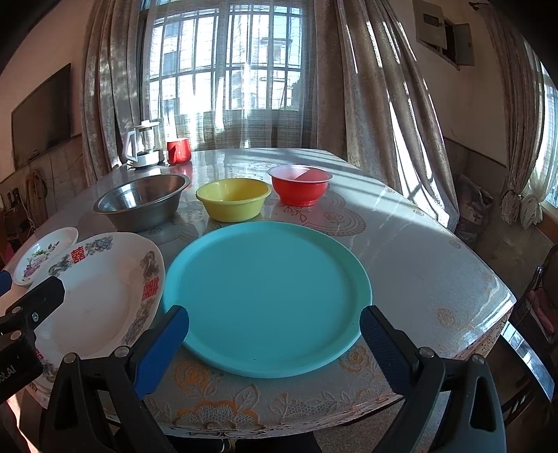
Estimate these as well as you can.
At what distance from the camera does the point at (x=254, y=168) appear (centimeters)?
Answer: 57.7 cm
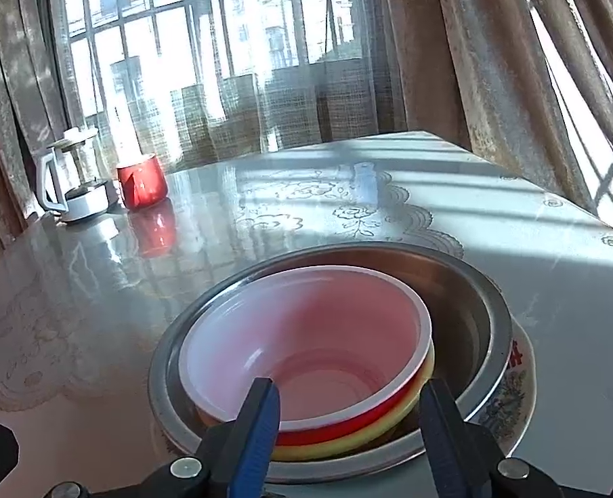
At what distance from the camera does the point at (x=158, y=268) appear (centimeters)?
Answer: 47.8 cm
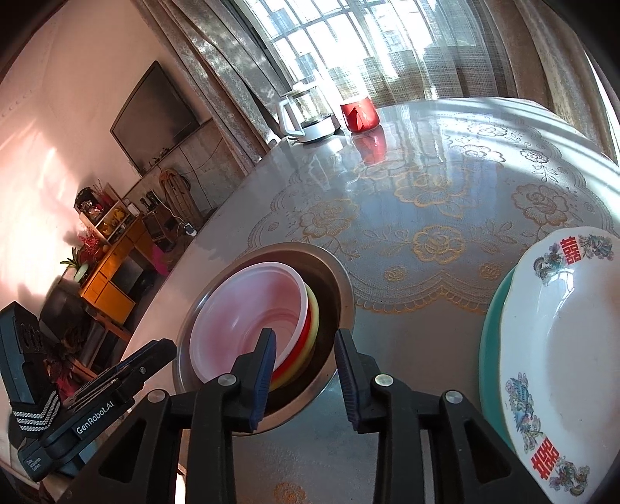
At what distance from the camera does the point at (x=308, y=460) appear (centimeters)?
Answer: 13.5 cm
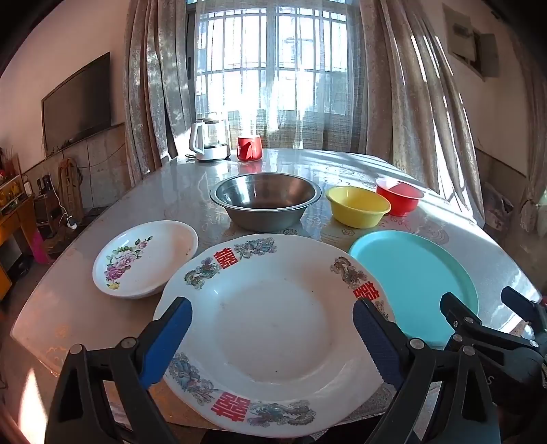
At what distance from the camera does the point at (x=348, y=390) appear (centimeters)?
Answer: 10.4 cm
